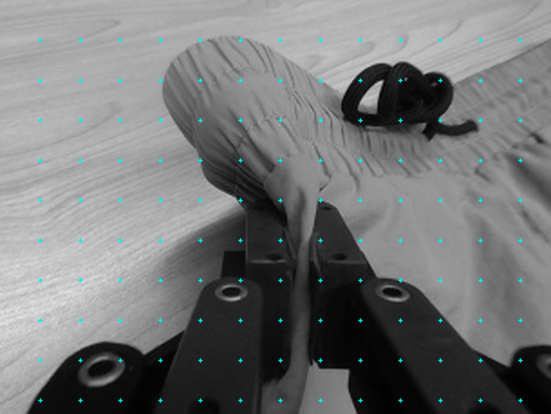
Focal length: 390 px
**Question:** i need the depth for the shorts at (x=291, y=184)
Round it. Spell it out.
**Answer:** ten centimetres

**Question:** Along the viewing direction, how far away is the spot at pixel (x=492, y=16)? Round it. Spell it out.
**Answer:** thirty-three centimetres

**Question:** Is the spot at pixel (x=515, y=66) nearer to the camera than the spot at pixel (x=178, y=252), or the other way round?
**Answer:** the spot at pixel (x=178, y=252)

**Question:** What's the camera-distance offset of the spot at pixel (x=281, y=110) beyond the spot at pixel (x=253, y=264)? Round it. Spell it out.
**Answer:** four centimetres

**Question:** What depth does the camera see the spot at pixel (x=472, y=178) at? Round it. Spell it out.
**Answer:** twenty-three centimetres

